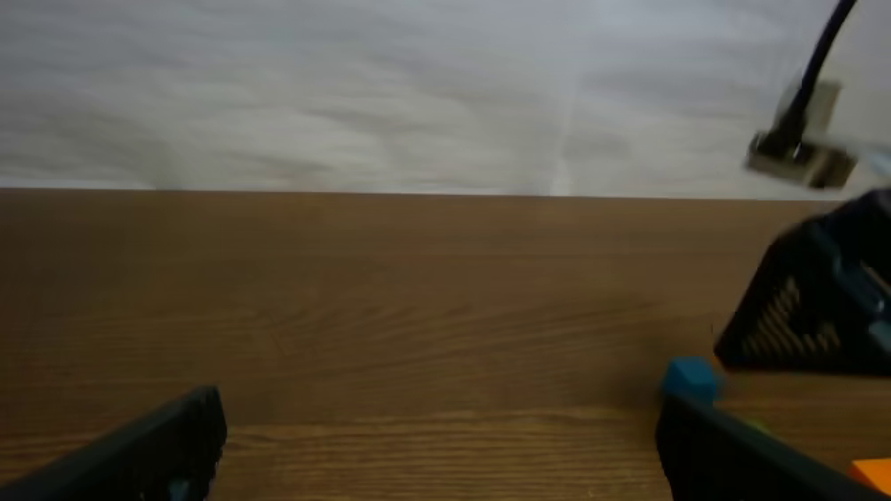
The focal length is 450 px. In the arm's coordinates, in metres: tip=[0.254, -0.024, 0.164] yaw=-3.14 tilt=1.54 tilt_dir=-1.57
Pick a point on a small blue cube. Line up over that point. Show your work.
Small blue cube: pixel (691, 380)
Where the gripper would land: below the image
Gap right in the image ≈ 0.180 m
Gap up in the image ≈ 0.180 m
Image right, in the arm's axes = (cos(yaw), sin(yaw)) = (cos(-3.14), sin(-3.14)) = (-1.000, -0.002)
Image up, in the arm's axes = (-sin(yaw), cos(yaw)) = (0.002, -1.000)
Move = gap right × image right + gap up × image up = 0.180 × (-1.000, -0.002) + 0.180 × (0.002, -1.000) = (-0.180, -0.180) m
Goal = tip + move = (0.254, -0.024) + (-0.180, -0.180) = (0.074, -0.204) m
Length of the move = √((-0.180)² + (-0.180)²) = 0.255 m
Already lined up (within 0.02 m)? 0.255 ≥ 0.02, so no
